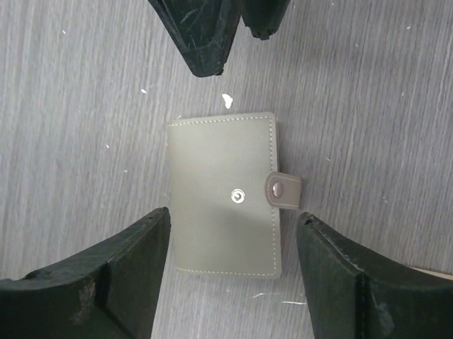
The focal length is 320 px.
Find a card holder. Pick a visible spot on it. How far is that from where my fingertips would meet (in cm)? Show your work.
Where the fingertips would meet: at (231, 219), depth ≈ 14.9 cm
Card holder: at (231, 189), depth ≈ 20.5 cm
Ahead = object depth - fingertip depth = 20.5 - 14.9 = 5.6 cm
Right of the fingertips ≈ -0.1 cm
Down from the fingertips ≈ -1.2 cm
Distance = √(ahead² + right² + down²) = √(5.6² + (-0.1)² + (-1.2)²) = 5.7 cm
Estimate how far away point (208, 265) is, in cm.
21.1
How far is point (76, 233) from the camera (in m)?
0.245
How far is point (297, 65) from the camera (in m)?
0.221
